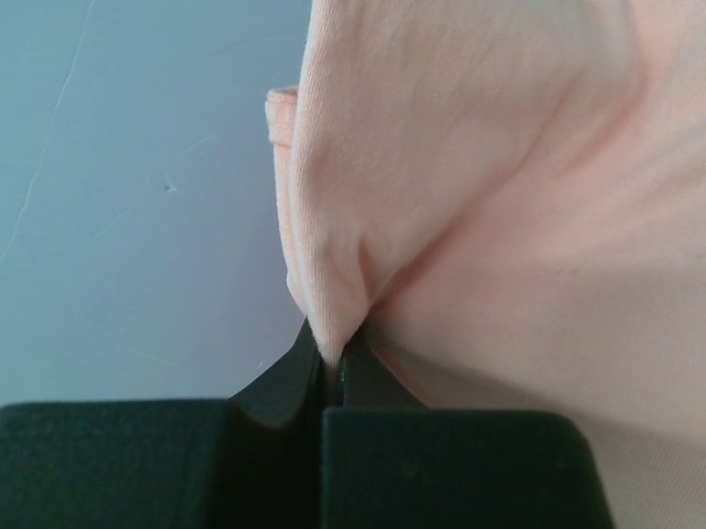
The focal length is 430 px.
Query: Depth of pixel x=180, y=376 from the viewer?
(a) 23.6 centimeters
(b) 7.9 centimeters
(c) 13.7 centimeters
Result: a
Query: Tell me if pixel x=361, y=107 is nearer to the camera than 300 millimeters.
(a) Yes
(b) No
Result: a
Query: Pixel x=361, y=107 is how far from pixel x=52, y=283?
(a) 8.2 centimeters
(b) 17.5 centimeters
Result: b
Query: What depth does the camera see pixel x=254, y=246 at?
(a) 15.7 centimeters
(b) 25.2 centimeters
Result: b
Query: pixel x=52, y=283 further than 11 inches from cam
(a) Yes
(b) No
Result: b
